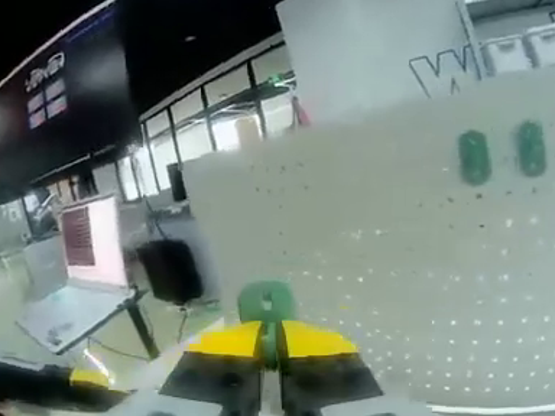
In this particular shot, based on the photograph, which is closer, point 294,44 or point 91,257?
point 91,257

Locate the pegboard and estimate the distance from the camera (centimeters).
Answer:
[406,257], 27.7 centimeters

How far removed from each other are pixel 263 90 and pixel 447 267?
13.635 feet

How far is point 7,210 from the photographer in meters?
4.560

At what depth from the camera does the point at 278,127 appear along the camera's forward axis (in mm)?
4081

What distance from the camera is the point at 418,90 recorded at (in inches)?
92.22

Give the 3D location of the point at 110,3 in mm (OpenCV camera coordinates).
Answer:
(-355, -427, 470)

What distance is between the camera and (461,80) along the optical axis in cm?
208.1

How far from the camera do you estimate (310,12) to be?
2.540m

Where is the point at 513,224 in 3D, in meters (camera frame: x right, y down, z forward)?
(0.201, 0.020, 0.204)

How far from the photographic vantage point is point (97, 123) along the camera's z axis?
0.531 meters

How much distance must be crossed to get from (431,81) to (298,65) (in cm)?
129.8

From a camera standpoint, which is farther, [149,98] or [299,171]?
[149,98]

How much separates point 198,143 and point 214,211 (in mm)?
4992

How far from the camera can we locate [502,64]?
1404 millimetres

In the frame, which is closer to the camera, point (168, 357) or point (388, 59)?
point (168, 357)

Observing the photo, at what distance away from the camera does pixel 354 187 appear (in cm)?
29.0

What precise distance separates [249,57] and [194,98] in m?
1.448
